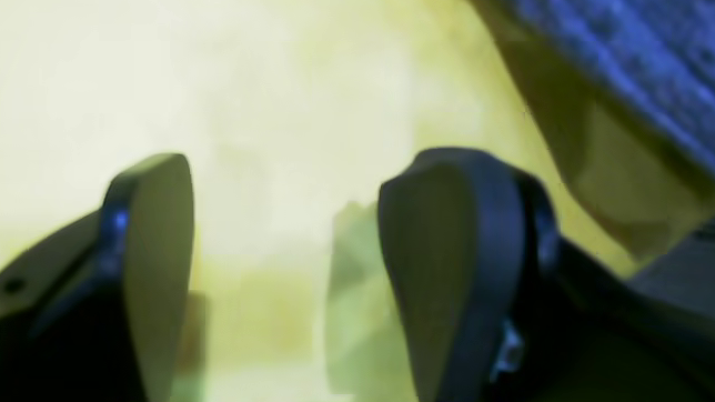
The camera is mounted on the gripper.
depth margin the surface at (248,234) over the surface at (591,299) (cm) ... 5
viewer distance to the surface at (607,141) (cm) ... 15
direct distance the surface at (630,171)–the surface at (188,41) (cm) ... 11
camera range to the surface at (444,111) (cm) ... 14
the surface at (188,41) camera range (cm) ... 12
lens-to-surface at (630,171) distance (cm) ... 16
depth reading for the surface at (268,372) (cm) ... 14
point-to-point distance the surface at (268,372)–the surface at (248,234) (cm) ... 3
